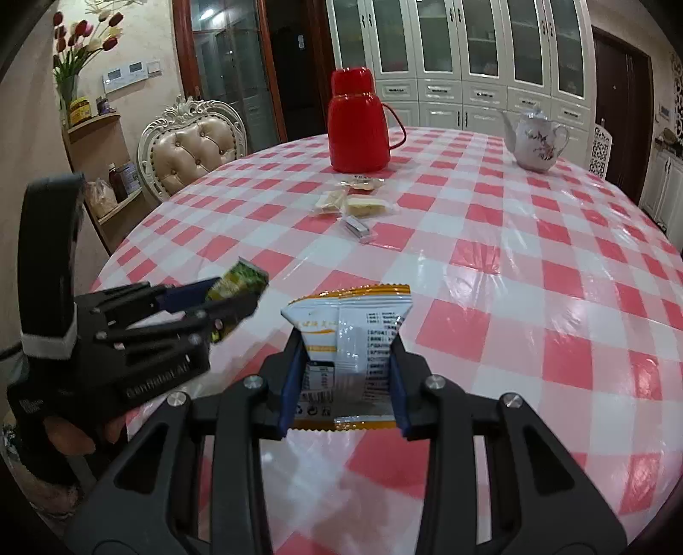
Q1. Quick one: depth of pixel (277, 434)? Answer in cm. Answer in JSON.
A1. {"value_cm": 6.2}

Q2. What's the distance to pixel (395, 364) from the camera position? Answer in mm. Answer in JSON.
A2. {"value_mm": 87}

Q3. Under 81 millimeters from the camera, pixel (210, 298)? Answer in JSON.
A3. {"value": false}

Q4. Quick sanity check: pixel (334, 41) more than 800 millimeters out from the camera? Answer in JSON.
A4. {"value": true}

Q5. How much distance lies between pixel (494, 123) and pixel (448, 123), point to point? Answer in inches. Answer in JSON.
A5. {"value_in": 15.9}

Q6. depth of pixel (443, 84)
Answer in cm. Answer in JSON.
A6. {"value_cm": 165.5}

